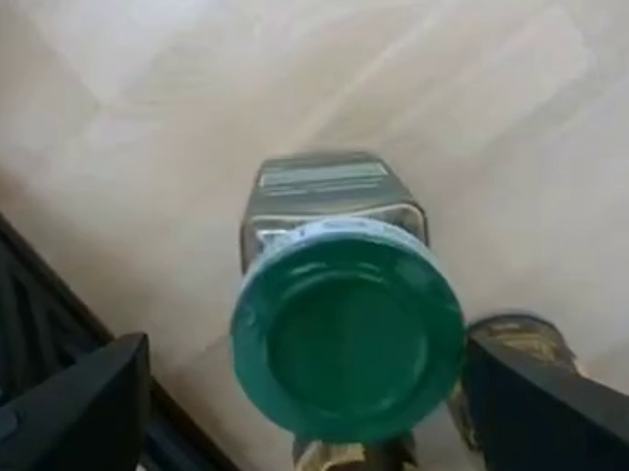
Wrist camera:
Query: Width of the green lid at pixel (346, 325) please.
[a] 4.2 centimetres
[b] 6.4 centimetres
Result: [a]
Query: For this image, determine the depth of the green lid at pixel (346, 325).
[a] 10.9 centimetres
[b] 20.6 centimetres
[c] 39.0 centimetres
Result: [a]
